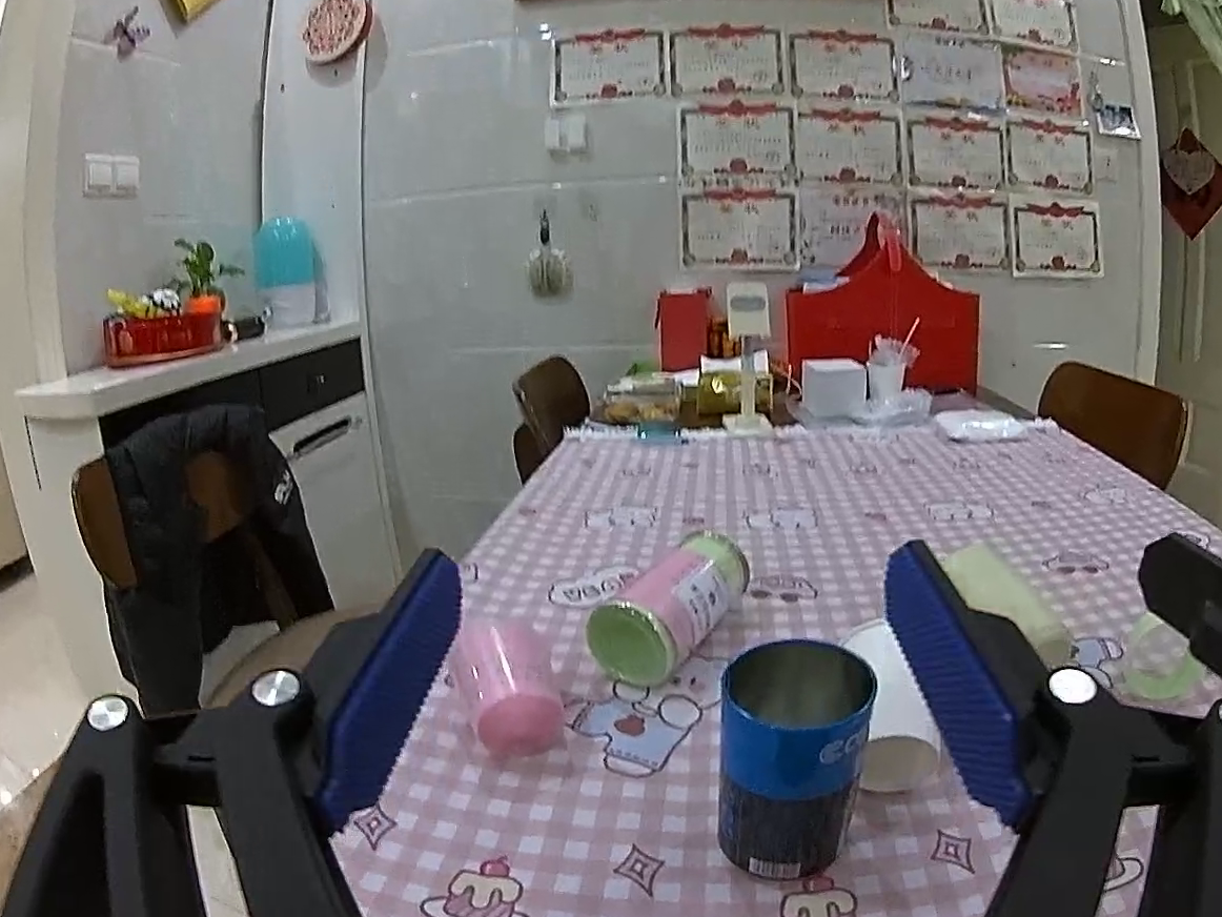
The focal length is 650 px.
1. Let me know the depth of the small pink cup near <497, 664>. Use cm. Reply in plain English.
Looking through the camera, the small pink cup near <497, 664> is about 34.9 cm away.
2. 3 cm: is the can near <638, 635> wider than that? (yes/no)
Yes
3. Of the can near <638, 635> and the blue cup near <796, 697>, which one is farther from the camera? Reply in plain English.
Given the blue cup near <796, 697> and the can near <638, 635>, the farther one from the lens is the can.
